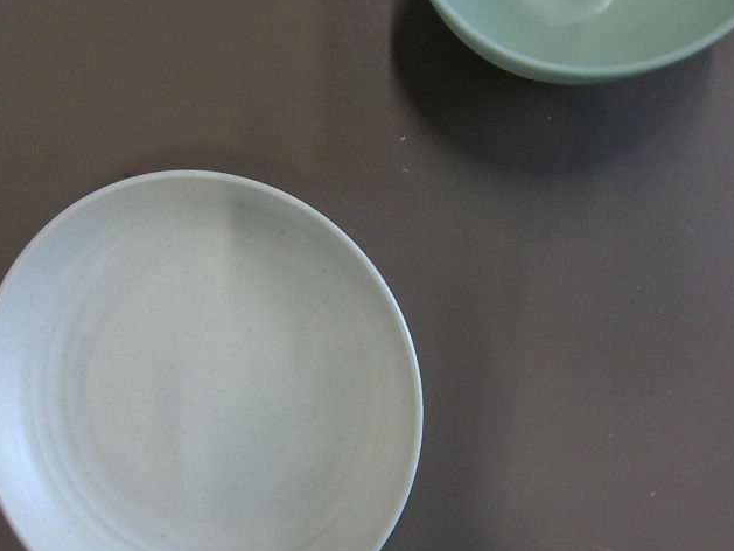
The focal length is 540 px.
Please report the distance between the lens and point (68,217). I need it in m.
0.239 m.

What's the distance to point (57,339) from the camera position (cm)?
26.5 cm.

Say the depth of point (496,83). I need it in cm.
23.9 cm.

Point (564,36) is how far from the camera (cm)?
23.1 cm.

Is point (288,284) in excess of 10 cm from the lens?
Yep.

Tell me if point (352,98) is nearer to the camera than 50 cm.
Yep.

